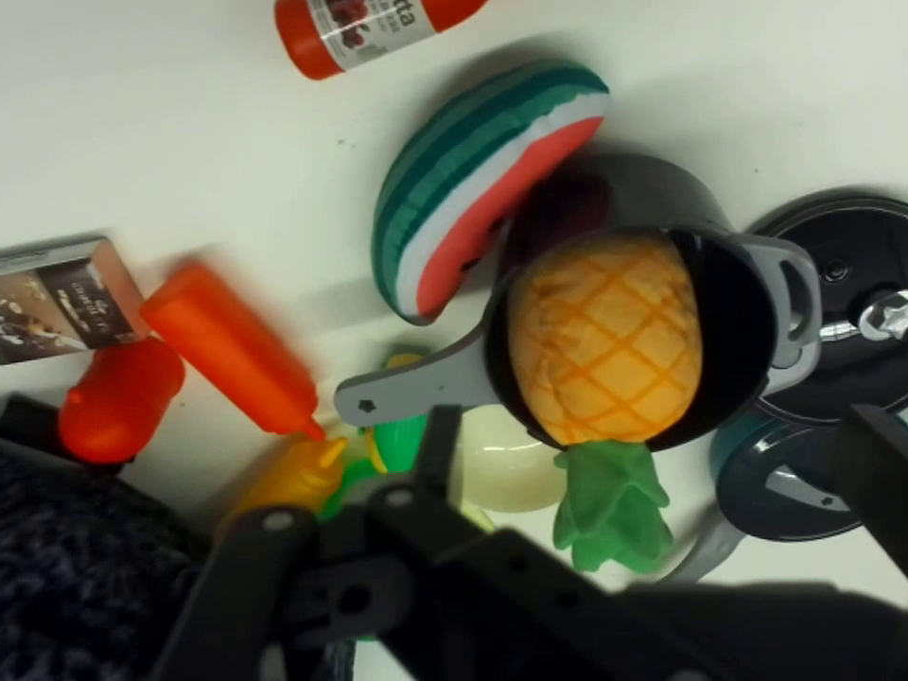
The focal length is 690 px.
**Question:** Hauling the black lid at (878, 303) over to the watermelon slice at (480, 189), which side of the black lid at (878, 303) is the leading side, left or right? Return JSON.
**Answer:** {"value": "left"}

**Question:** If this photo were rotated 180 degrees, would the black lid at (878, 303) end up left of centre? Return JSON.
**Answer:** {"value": "yes"}

